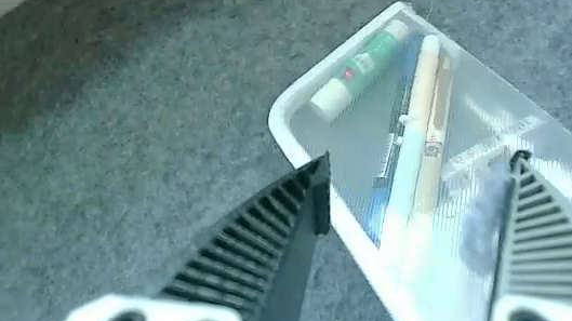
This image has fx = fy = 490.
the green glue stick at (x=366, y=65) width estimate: 0.02 m.
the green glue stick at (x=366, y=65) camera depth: 0.33 m.
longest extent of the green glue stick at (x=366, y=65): 0.09 m.
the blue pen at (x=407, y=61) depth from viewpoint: 0.33 m.
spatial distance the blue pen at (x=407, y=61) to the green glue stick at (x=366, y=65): 0.03 m.
